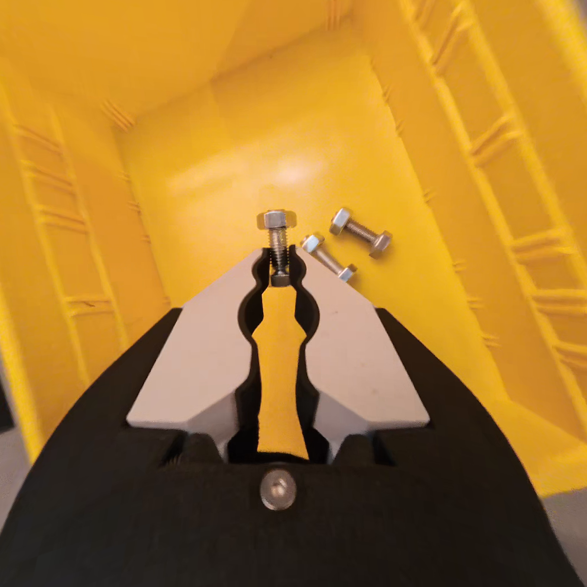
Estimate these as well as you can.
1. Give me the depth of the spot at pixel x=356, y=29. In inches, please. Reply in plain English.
From the lens, the spot at pixel x=356, y=29 is about 7.4 inches away.
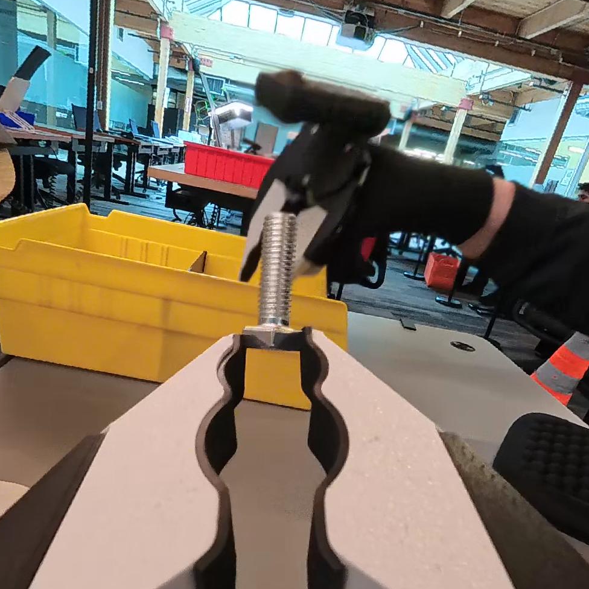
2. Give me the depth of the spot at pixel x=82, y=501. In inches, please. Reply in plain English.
From the lens, the spot at pixel x=82, y=501 is about 2.9 inches away.
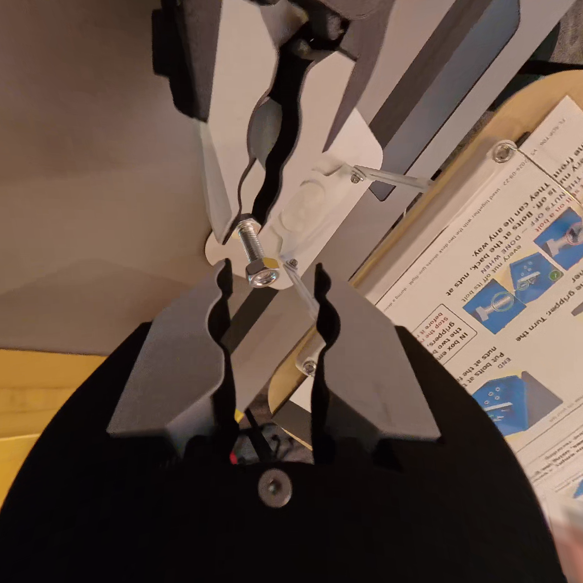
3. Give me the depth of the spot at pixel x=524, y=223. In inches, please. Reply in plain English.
From the lens, the spot at pixel x=524, y=223 is about 8.2 inches away.
